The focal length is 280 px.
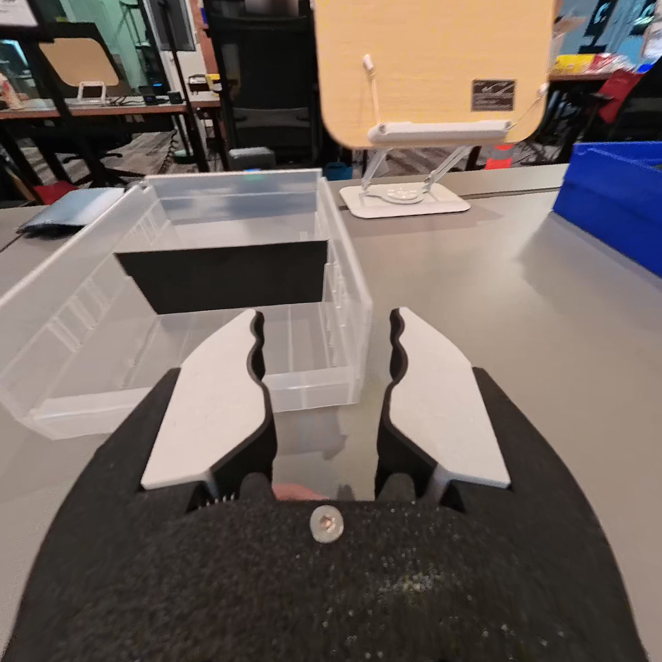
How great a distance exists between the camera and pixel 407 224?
1.551 ft

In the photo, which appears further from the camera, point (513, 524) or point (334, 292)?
point (334, 292)

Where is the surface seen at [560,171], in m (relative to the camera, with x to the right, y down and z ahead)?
(0.565, -0.392, 0.684)

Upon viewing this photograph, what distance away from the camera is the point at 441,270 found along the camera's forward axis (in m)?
0.37

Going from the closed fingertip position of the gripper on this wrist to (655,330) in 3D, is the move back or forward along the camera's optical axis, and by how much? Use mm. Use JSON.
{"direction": "forward", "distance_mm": 141}

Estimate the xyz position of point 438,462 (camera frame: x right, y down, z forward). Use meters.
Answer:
(0.024, 0.030, 0.063)

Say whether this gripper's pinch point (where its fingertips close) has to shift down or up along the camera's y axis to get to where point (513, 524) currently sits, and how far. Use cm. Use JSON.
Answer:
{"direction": "down", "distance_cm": 4.6}

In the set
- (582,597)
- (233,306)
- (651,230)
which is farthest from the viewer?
(651,230)

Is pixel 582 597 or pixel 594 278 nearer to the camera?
pixel 582 597

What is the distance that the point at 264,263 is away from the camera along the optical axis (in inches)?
10.88

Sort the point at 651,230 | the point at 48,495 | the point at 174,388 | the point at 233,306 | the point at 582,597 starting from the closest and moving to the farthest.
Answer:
1. the point at 582,597
2. the point at 174,388
3. the point at 48,495
4. the point at 233,306
5. the point at 651,230

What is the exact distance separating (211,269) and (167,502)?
0.831 feet

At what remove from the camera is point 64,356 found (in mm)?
191

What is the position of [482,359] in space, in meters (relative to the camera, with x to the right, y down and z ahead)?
(0.141, 0.027, 0.259)

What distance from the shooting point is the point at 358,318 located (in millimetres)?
170

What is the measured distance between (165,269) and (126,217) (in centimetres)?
7.2

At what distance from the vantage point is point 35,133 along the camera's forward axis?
1824mm

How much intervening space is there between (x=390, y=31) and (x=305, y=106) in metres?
1.38

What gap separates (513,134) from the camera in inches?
16.72

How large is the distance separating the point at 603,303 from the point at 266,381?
384 mm

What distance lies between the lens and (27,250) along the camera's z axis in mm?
415

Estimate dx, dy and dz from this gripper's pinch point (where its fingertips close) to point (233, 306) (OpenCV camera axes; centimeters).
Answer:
(-10.6, -1.8, 16.6)

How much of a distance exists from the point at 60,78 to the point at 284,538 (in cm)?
312.2

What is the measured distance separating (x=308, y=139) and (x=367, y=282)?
1.62 meters

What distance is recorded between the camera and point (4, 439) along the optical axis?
0.681ft

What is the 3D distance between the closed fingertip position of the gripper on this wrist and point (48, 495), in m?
0.22

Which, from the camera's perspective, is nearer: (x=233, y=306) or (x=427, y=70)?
(x=233, y=306)
